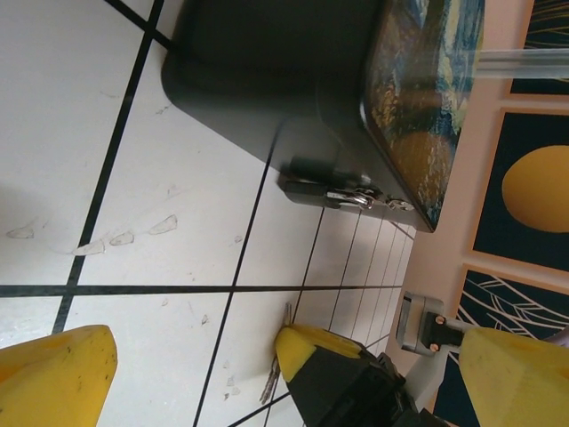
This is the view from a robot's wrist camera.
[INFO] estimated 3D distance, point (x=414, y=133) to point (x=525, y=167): 0.71 metres
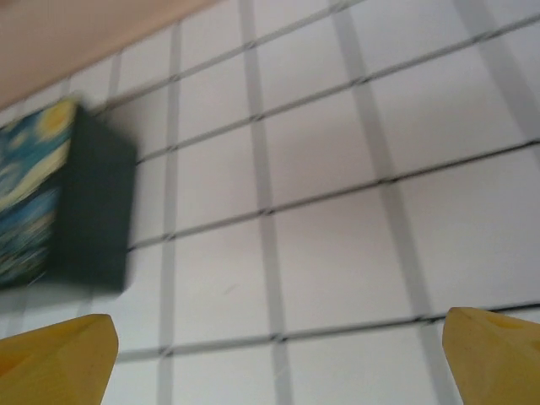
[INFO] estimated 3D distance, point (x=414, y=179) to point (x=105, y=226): 0.27 metres
